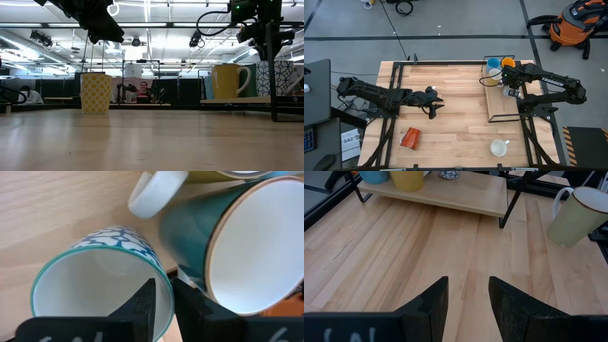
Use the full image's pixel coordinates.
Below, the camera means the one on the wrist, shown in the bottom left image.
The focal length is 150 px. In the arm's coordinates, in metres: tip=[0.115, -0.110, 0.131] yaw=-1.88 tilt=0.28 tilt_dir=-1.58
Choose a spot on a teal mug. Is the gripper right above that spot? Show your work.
Teal mug: pixel (228, 242)
Going straight down, the gripper lands at: (139, 251)
Error right in the picture ≈ 0.034 m
Error up in the picture ≈ 0.031 m
Picture right, in the arm's axes = (cos(yaw), sin(yaw)) = (cos(-1.88), sin(-1.88)) = (-0.304, -0.953)
Picture up, in the arm's axes = (-sin(yaw), cos(yaw)) = (0.953, -0.304)
Move = error right × picture right + error up × picture up = 0.034 × (-0.304, -0.953) + 0.031 × (0.953, -0.304) = (0.019, -0.042) m
Goal = tip + move = (0.115, -0.110) + (0.019, -0.042) = (0.134, -0.152) m
Length of the move = √(0.019² + (-0.042)²) = 0.046 m
Lined up (within 0.02 m)? 0.046 ≥ 0.02, so no
